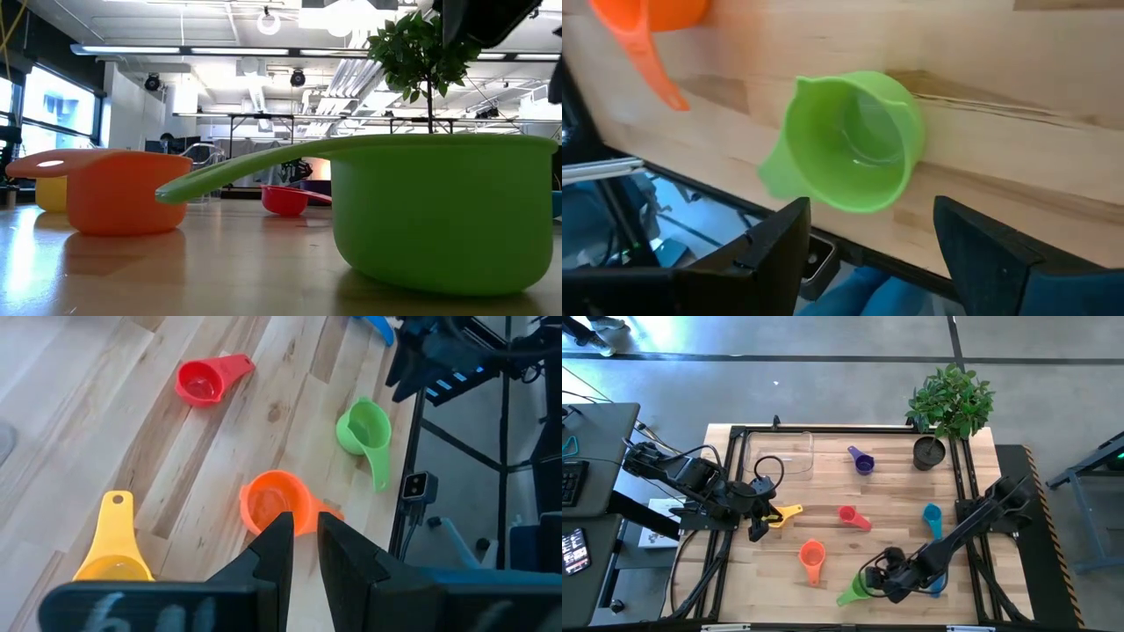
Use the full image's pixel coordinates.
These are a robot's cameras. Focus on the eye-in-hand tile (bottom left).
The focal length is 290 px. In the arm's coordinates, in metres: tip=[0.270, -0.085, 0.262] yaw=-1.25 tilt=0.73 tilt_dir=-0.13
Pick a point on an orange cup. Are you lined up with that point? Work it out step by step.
Orange cup: pixel (277, 502)
Where the gripper would land, going straight down: (211, 551)
Error right in the image ~ 0.085 m
Error up in the image ~ 0.068 m
Image right, in the arm's axes = (cos(yaw), sin(yaw)) = (cos(-1.25), sin(-1.25)) = (0.315, -0.949)
Image up, in the arm's axes = (-sin(yaw), cos(yaw)) = (0.949, 0.315)
Move = error right * image right + error up * image up = 0.085 * (0.315, -0.949) + 0.068 * (0.949, 0.315) = (0.091, -0.059) m
New position = tip + move = (0.270, -0.085) + (0.091, -0.059) = (0.361, -0.144) m
Distance to move = sqrt(0.091**2 + (-0.059)**2) = 0.108 m
Lined up (within 0.02 m)? 0.108 >= 0.02, so no
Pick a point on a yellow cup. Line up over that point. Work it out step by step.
Yellow cup: pixel (115, 546)
Where the gripper would land, going straight down: (211, 551)
Error right in the image ~ -0.101 m
Error up in the image ~ 0.002 m
Image right, in the arm's axes = (cos(yaw), sin(yaw)) = (cos(-1.25), sin(-1.25)) = (0.315, -0.949)
Image up, in the arm's axes = (-sin(yaw), cos(yaw)) = (0.949, 0.315)
Move = error right * image right + error up * image up = -0.101 * (0.315, -0.949) + 0.002 * (0.949, 0.315) = (-0.030, 0.096) m
New position = tip + move = (0.270, -0.085) + (-0.030, 0.096) = (0.240, 0.011) m
Distance to move = sqrt((-0.030)**2 + 0.096**2) = 0.101 m
Lined up already (within 0.02 m)? 0.101 >= 0.02, so no
